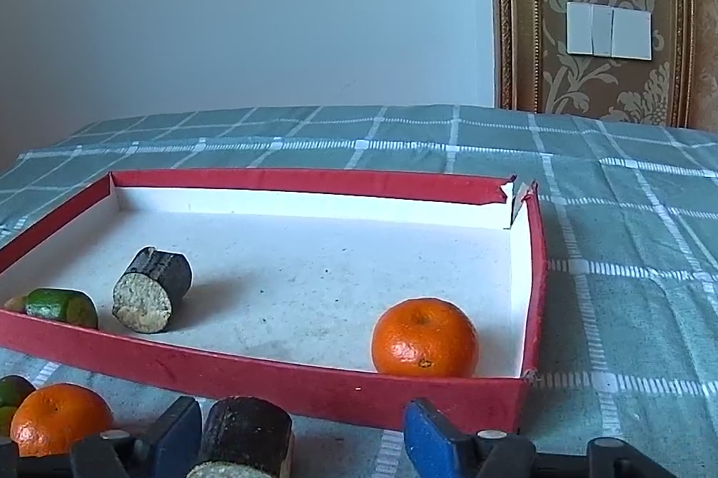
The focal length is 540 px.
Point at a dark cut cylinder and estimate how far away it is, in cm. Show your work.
Position in the image: (155, 283)
Opposite edges: (123, 272), (178, 305)
Span in pixels = sqrt((178 - 123)^2 + (305 - 272)^2) = 64 px
Actual span: about 3.3 cm
Distance from the camera = focal length * actual span / span in pixels = 540 * 3.3 / 64 = 27.8 cm
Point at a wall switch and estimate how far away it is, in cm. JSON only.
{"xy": [579, 13], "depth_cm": 71.7}
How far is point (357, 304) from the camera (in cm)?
28.7
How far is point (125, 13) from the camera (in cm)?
82.8
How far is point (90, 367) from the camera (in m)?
0.252
